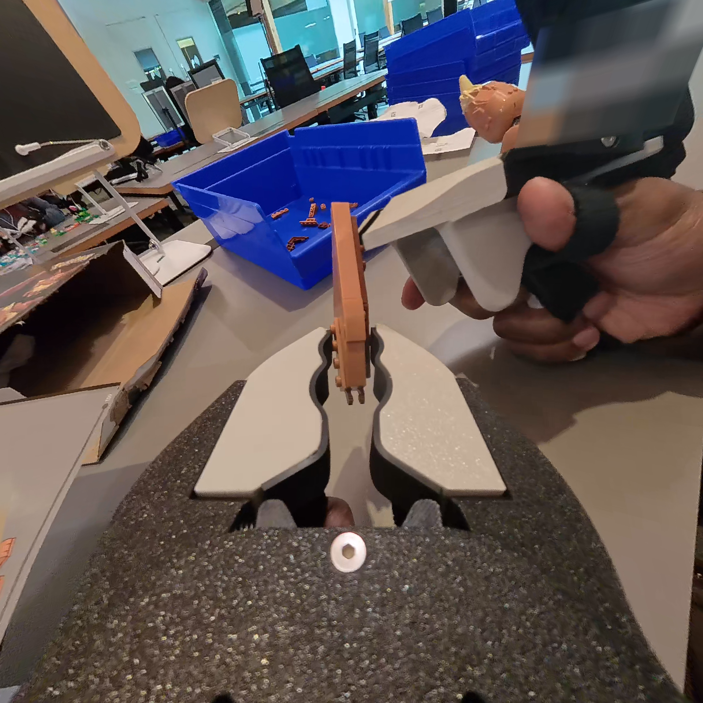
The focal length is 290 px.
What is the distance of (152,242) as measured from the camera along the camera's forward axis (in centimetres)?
50.2

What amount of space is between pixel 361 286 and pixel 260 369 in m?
0.053

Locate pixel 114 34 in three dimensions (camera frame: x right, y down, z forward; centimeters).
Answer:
(-390.9, -522.0, 486.4)

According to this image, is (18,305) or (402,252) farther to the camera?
(18,305)

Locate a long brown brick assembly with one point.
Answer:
(348,274)

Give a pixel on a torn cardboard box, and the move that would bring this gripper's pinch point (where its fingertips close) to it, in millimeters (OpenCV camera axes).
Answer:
(125,323), offset (-287, -26, 232)

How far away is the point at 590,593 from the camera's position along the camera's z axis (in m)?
0.048

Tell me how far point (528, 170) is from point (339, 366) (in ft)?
0.341

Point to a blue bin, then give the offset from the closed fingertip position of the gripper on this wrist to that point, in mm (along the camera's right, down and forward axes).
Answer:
[247,213], offset (-98, -121, 134)

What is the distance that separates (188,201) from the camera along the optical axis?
1.402 ft

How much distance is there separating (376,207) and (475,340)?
0.629 ft

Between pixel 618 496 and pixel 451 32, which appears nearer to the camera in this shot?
pixel 618 496

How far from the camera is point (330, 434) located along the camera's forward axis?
201 mm

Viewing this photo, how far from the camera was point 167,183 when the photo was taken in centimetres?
145.7

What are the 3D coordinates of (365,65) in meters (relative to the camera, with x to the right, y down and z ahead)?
(0.227, -4.605, 4.747)

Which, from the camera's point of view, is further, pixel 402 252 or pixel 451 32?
pixel 451 32

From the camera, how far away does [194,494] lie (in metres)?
0.063

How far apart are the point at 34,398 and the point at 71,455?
0.218 feet

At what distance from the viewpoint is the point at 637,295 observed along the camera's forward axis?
5.85 inches

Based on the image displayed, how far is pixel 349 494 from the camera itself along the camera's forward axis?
0.172 meters
